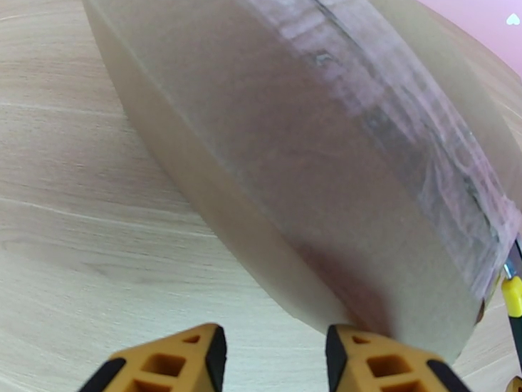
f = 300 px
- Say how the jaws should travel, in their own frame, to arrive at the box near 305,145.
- 0.6 cm to the right, then 5.8 cm up, then 1.6 cm forward
